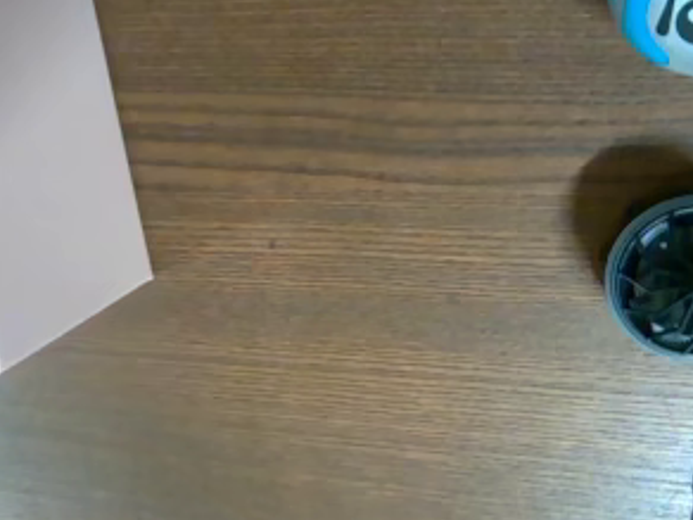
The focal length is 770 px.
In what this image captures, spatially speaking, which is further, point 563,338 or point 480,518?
point 480,518

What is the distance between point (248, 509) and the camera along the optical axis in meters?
0.316

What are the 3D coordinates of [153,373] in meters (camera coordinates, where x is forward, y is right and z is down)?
(0.309, -0.078, 0.046)

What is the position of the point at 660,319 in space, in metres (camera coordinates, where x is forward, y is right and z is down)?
(0.248, 0.097, 0.018)

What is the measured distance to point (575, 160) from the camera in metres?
0.264

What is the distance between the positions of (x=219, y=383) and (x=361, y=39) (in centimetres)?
14.3

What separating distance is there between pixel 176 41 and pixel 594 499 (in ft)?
0.740

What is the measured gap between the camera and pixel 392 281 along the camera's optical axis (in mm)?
284

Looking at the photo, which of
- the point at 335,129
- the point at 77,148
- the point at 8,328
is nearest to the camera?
the point at 8,328

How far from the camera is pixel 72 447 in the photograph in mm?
323

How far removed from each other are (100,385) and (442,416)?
138 mm

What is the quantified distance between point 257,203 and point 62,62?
0.278 ft

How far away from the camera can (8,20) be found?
0.218 metres

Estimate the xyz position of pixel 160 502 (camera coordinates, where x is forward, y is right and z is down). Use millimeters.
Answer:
(322, -78, 101)

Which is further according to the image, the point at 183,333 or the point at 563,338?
the point at 183,333

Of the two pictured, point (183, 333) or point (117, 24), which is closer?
point (117, 24)

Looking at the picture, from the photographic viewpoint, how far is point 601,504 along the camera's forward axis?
292 millimetres

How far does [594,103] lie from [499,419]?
11.7 cm

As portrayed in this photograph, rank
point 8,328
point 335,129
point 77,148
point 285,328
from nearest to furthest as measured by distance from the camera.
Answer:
point 8,328 → point 77,148 → point 335,129 → point 285,328

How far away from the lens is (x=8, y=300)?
0.203 metres

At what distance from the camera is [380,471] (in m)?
0.303

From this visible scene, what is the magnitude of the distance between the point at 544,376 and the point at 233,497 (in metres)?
0.132

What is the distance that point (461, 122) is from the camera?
26.7 cm
